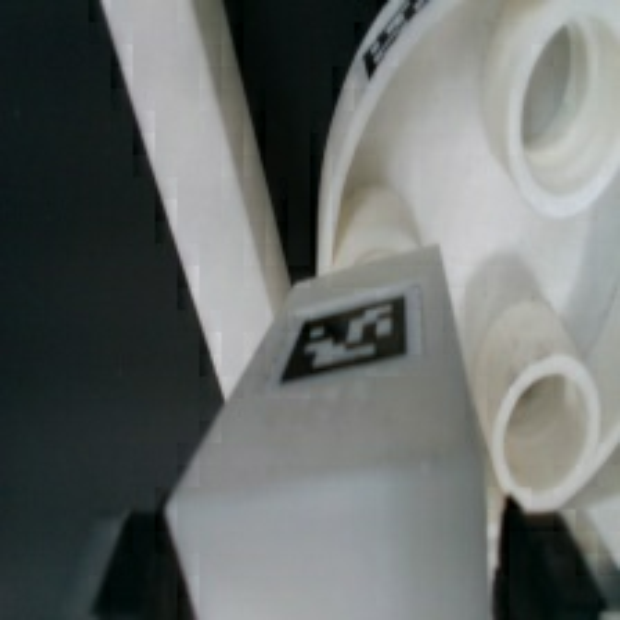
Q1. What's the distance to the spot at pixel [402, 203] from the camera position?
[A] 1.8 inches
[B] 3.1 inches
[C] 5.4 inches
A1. C

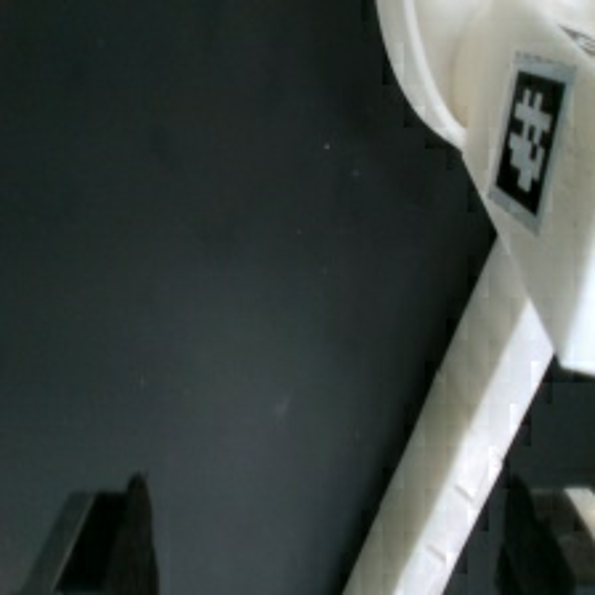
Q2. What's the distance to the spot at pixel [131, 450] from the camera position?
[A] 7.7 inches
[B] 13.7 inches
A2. A

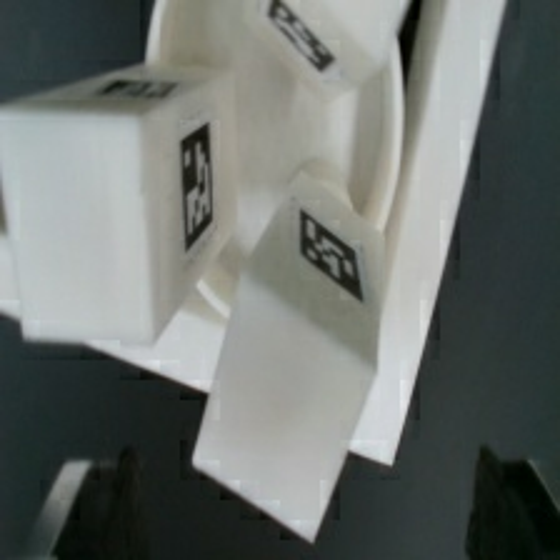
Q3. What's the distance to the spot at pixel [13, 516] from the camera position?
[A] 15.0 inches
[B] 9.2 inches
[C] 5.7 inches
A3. B

